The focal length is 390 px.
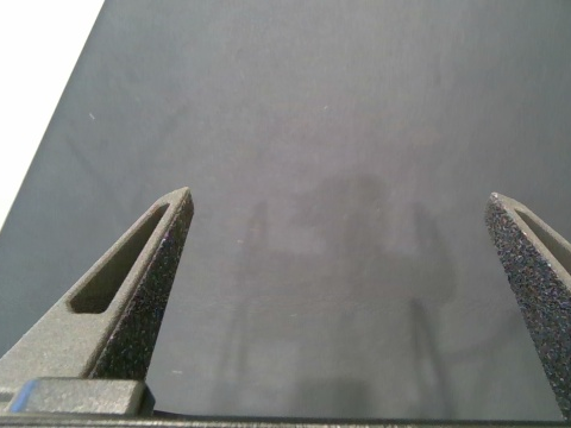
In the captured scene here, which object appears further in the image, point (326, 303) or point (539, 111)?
point (539, 111)

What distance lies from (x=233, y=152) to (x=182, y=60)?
3.95 inches

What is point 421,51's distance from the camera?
292mm

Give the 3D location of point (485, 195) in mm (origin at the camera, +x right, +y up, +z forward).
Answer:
(130, 12, 244)

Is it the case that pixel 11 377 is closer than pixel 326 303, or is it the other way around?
pixel 11 377

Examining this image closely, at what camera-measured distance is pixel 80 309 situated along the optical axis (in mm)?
82

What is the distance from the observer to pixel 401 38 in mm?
299

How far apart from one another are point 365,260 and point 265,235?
6.6 centimetres

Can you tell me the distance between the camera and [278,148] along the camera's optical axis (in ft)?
0.902

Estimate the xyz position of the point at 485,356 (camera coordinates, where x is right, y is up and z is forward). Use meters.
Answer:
(0.112, -0.080, 0.209)

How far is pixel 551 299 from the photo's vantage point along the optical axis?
8.6 cm

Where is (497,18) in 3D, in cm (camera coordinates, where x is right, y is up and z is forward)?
(16.9, 15.6, 29.6)

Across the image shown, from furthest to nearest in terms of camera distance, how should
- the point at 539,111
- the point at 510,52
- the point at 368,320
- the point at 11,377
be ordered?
the point at 510,52 > the point at 539,111 > the point at 368,320 > the point at 11,377

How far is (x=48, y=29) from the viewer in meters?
0.350

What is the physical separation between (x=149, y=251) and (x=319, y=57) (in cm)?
25.3

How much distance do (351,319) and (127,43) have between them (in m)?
0.286

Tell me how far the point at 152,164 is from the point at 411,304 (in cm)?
19.9

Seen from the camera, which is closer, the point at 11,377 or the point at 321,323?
the point at 11,377

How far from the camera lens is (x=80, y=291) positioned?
0.273ft

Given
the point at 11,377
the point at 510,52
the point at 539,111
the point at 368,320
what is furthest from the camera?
the point at 510,52

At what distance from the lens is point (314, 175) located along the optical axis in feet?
0.865

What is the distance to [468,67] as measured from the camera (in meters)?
0.282

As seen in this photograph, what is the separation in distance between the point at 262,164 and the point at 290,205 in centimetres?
3.7
